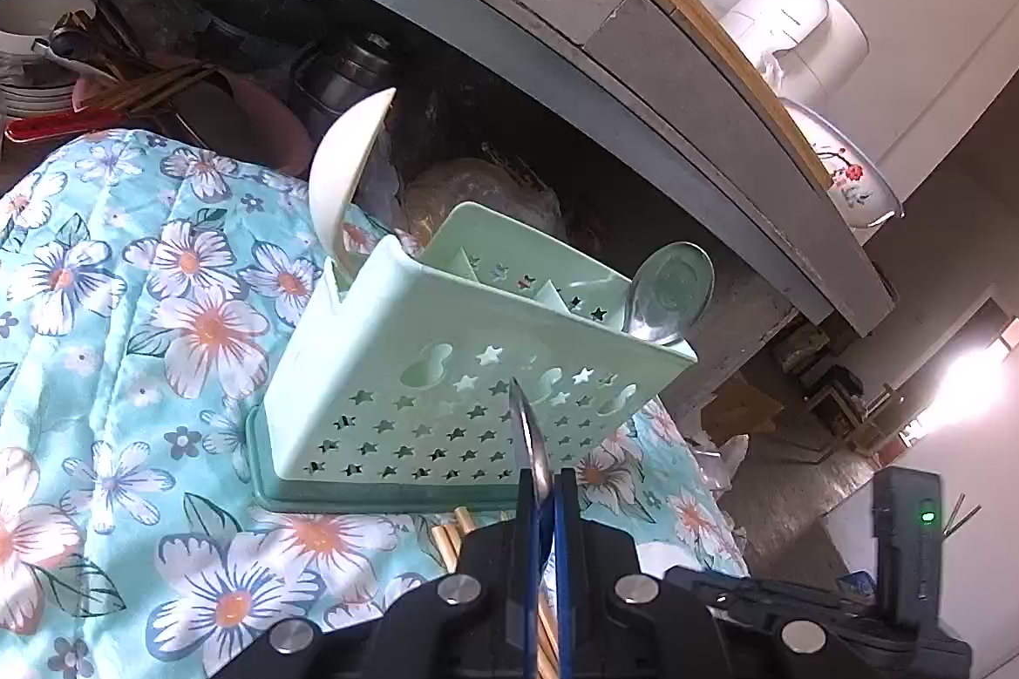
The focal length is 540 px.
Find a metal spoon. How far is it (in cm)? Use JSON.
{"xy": [671, 288], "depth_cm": 28.6}
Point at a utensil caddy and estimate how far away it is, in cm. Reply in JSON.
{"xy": [458, 402], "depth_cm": 21.6}
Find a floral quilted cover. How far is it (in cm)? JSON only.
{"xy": [109, 498], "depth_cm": 14.7}
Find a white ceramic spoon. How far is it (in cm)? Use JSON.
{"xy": [349, 166], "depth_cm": 16.1}
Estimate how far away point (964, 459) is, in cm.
191.2
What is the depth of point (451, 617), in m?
0.07
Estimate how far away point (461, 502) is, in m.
0.28
